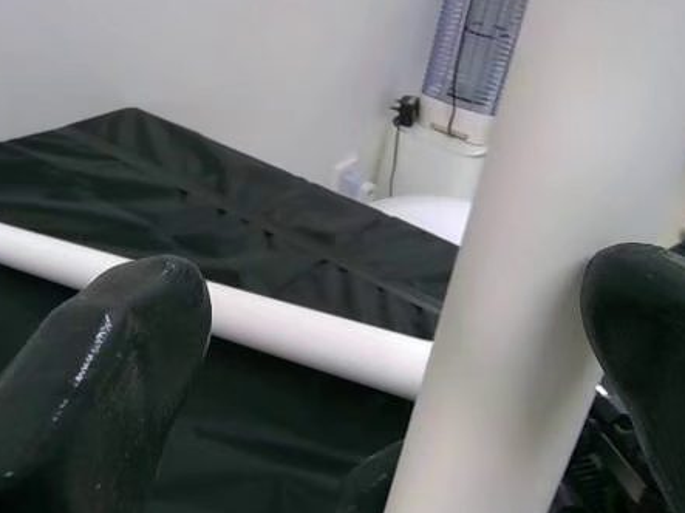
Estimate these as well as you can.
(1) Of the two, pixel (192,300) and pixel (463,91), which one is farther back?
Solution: Pixel (463,91)
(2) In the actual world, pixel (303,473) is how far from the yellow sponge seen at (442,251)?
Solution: Not in view
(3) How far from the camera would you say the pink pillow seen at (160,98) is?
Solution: Not in this picture
